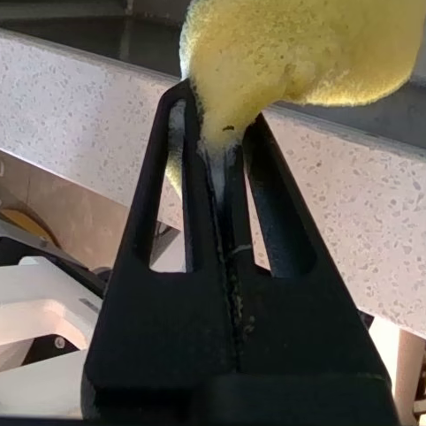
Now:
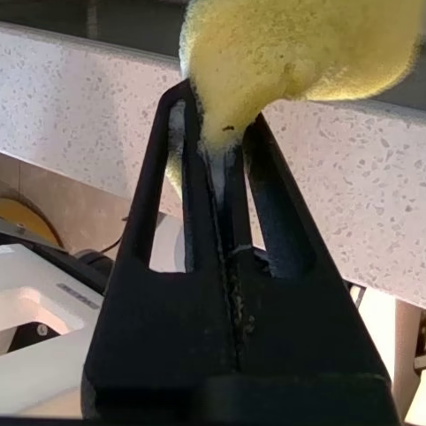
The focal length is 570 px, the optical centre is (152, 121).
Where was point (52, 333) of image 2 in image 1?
[71, 347]
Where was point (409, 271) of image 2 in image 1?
out of view
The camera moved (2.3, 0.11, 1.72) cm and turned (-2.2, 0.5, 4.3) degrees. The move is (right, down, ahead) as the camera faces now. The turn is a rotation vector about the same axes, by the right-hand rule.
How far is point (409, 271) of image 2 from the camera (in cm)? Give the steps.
In image 1: out of view, so can't triangulate
Depth by eye ≈ 30.3 cm
